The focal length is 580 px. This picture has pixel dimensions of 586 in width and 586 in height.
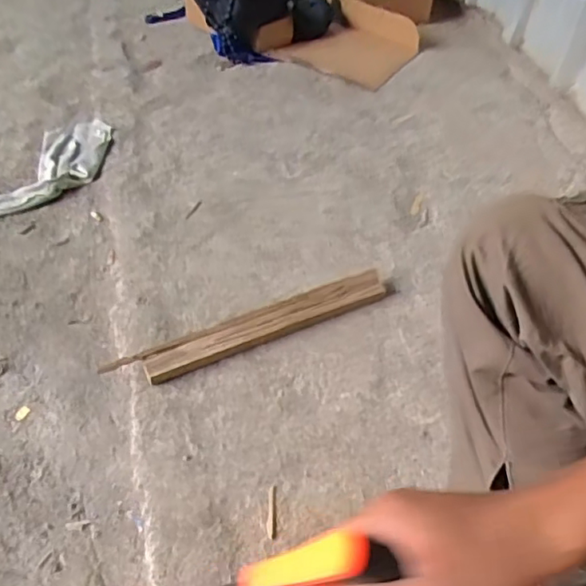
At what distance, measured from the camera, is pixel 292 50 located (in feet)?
5.388

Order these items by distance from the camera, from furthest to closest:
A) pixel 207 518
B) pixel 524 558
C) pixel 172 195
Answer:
pixel 172 195 → pixel 207 518 → pixel 524 558

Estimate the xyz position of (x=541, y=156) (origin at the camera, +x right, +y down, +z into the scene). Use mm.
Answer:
(547, -298, 1305)

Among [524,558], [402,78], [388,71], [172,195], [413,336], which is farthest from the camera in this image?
[388,71]

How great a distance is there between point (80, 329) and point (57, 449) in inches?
8.64

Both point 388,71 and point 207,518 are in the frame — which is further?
point 388,71

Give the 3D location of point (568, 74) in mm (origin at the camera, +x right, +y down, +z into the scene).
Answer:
(668, -527, 1452)

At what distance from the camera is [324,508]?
767 millimetres

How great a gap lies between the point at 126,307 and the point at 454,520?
0.782 m

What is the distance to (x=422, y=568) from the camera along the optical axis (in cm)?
28.5

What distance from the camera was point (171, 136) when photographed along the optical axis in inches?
50.02

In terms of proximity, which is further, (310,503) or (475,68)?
(475,68)

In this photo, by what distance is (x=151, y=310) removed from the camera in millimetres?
975

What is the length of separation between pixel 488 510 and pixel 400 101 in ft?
4.216

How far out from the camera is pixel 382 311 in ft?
3.239

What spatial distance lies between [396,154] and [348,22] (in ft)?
1.964

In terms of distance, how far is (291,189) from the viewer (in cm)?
118.8

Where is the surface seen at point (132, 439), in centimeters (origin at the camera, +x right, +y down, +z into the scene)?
(-22.8, 20.8, 80.3)

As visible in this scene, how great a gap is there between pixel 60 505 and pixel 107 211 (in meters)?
0.583

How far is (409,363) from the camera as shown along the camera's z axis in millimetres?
913

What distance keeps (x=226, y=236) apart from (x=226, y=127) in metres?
0.338

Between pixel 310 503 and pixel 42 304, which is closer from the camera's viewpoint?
pixel 310 503

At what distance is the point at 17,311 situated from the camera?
3.188 ft
